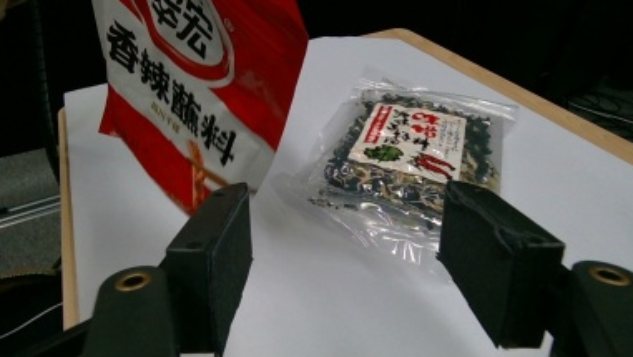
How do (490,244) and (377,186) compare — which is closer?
(490,244)

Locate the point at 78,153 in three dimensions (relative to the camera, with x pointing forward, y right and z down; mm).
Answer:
(385, -254, -27)

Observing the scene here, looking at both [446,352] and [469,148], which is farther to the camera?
[469,148]

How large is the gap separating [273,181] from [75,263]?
0.176 meters

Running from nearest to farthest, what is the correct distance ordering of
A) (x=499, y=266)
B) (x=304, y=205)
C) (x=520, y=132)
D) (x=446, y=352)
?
(x=499, y=266) < (x=446, y=352) < (x=304, y=205) < (x=520, y=132)

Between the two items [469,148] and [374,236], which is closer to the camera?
[374,236]

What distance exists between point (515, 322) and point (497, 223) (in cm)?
2.0

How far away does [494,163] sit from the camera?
0.345 metres

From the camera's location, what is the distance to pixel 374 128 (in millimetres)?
374

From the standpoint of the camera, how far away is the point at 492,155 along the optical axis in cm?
35.3

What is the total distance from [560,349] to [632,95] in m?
2.326

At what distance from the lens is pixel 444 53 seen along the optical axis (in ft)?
1.910

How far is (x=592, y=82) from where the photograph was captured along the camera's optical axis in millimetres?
1750

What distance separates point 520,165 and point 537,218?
72 mm

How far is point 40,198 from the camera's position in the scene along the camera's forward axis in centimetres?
124.6

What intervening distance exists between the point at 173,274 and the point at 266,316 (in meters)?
0.197

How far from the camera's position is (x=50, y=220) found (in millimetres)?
1173

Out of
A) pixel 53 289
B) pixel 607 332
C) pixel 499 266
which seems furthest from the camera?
pixel 53 289

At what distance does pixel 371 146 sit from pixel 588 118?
176.8 cm

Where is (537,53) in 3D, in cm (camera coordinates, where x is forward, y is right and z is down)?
(139.5, 85.7, -48.3)

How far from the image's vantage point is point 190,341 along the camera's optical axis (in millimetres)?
70

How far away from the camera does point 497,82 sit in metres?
0.512

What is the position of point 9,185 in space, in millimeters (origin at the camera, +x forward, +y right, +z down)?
(1299, -1112, 24)
